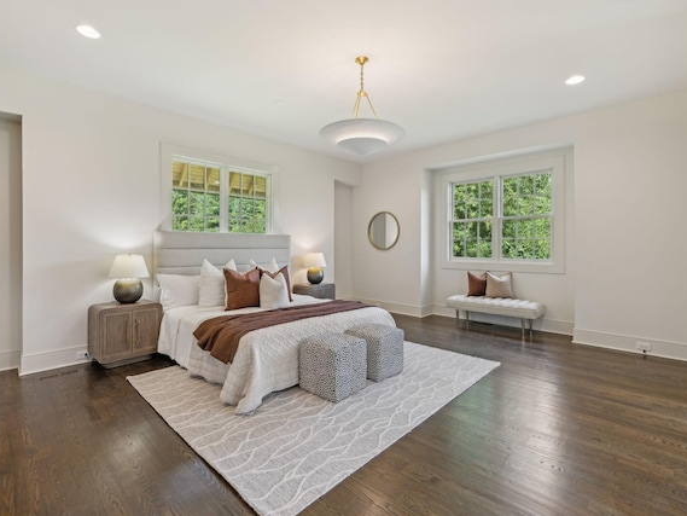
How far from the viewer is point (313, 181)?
596 cm

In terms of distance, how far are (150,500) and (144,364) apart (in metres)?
2.26

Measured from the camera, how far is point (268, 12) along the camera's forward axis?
2.46 m

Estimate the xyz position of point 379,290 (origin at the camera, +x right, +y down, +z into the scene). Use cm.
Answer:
(71, 65, 680)

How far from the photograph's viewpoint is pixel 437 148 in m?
5.87

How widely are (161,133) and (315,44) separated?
2437 millimetres

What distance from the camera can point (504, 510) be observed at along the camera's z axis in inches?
64.5

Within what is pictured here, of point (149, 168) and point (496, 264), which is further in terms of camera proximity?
point (496, 264)

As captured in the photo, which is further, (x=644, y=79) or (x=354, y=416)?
(x=644, y=79)

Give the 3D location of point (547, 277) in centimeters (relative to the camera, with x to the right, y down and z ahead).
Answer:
(302, 29, 516)

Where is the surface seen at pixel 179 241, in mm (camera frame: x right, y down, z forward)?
(-2046, -210, 4201)

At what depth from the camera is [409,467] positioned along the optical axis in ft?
6.43

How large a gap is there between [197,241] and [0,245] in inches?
73.2

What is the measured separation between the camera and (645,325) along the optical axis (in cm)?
411

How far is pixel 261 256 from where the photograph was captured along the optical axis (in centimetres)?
507

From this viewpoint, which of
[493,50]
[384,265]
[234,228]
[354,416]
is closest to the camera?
[354,416]

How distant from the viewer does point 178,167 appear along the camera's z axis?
445cm

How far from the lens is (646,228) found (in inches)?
161

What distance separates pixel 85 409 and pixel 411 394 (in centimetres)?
258

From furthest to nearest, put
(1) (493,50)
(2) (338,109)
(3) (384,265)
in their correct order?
1. (3) (384,265)
2. (2) (338,109)
3. (1) (493,50)

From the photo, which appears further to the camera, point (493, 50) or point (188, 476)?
point (493, 50)

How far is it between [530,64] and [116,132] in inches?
172

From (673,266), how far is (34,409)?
6.33 meters
